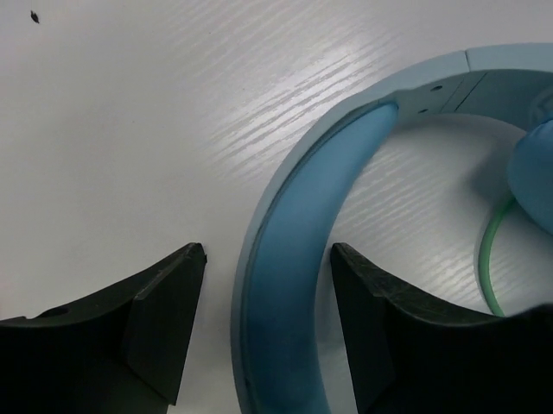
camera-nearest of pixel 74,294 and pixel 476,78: Pixel 476,78
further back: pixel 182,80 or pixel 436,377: Pixel 182,80
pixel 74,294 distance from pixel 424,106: 17 cm
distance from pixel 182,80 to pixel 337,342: 13 cm
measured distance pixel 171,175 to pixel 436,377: 13 cm
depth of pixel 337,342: 15 cm
